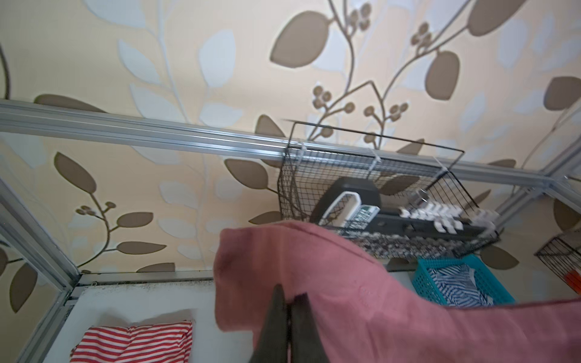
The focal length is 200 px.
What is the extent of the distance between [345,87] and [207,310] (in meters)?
0.573

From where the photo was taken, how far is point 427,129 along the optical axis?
405 millimetres

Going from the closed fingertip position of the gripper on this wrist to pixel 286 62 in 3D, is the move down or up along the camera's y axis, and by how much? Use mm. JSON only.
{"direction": "up", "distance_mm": 214}

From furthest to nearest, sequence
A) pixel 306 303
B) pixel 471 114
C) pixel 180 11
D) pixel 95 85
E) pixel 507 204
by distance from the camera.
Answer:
1. pixel 507 204
2. pixel 471 114
3. pixel 95 85
4. pixel 180 11
5. pixel 306 303

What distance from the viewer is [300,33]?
10.91 inches

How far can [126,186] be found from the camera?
1.275ft

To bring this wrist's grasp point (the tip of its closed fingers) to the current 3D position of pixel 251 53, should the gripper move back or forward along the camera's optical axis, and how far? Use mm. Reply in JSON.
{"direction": "forward", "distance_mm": 189}

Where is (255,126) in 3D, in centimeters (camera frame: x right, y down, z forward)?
(-5.9, -8.8, 35.0)

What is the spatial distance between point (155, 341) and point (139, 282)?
0.545 ft

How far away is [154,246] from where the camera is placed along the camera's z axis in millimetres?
508

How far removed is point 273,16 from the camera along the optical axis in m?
0.262

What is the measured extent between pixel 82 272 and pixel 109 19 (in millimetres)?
592

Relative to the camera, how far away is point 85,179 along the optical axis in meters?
0.369

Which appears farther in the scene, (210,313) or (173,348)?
(210,313)

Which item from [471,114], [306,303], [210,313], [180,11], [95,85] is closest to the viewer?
[306,303]

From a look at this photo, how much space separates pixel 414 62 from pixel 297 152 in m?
0.229

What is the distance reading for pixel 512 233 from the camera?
2.033 ft

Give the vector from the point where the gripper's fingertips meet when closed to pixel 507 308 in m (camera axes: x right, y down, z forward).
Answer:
(0.165, 0.039, 0.058)

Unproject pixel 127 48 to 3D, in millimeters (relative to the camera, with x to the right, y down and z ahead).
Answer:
(-211, -162, 263)

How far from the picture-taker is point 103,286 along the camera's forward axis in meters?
0.510

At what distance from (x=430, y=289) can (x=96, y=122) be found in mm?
867

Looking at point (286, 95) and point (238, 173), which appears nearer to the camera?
point (286, 95)

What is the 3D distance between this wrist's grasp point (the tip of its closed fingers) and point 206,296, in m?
0.550

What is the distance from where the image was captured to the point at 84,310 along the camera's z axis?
469 millimetres

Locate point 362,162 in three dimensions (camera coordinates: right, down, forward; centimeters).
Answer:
(14.2, -3.4, 39.4)

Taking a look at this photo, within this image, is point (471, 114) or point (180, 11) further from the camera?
point (471, 114)

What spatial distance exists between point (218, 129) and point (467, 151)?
0.533 meters
